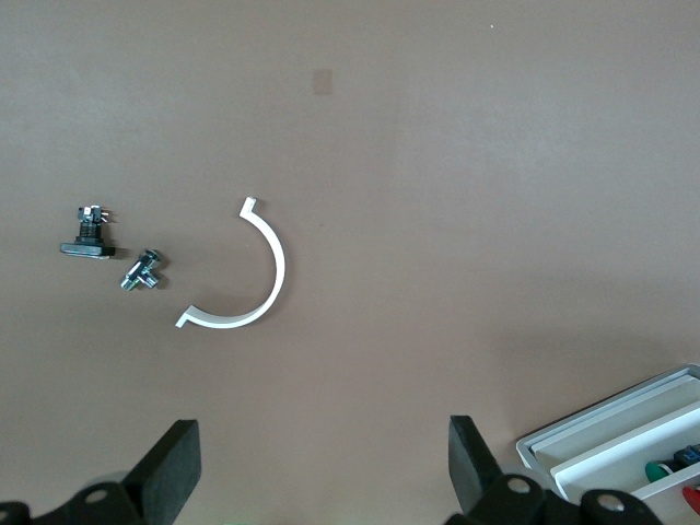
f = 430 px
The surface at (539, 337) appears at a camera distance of 59.9 centimetres.
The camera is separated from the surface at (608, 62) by 53.0 centimetres.
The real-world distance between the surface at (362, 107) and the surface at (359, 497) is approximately 56.0 centimetres.
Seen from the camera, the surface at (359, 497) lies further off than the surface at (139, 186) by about 10.2 centimetres.
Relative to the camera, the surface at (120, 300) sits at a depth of 56.7 centimetres.
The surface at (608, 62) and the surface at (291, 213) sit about 44.5 centimetres from each other.
